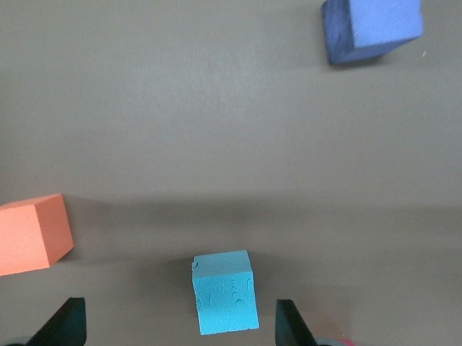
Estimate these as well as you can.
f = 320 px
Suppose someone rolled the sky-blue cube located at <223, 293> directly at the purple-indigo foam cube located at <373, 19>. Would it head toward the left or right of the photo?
right
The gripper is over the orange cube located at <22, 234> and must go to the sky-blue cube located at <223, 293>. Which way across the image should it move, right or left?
right
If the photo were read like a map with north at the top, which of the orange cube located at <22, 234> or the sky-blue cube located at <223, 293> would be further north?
the orange cube
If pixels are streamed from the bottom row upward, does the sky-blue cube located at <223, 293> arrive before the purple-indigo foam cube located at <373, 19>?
yes
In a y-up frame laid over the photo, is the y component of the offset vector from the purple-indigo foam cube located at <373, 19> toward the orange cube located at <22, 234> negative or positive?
negative
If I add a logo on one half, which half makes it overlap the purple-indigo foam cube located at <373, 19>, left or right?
right
